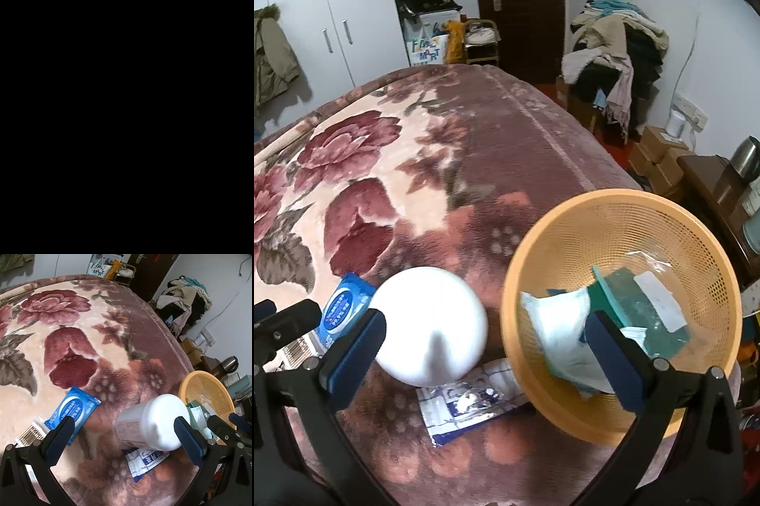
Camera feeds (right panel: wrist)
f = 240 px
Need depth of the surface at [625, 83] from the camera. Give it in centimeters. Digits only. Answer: 94.8
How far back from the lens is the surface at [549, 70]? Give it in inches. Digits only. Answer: 73.2
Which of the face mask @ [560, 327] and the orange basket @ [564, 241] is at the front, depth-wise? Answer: face mask
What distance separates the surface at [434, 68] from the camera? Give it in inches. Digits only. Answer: 33.5
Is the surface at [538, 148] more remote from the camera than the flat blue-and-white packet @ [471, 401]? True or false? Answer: True.
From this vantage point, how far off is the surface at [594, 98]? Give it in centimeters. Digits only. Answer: 115.6
